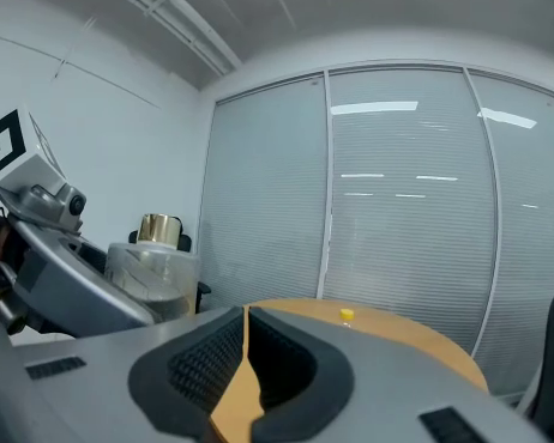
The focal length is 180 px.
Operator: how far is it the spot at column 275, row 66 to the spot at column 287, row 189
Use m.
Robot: 1.178
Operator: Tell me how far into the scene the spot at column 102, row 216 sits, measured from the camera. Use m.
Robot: 0.928
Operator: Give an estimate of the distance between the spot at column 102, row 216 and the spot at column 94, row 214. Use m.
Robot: 0.062
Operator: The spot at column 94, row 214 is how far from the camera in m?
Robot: 0.873
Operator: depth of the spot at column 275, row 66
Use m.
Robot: 1.334
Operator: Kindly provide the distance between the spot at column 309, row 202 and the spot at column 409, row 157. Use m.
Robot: 0.685
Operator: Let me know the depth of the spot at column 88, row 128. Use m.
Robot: 0.758
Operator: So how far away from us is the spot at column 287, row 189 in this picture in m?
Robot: 1.239
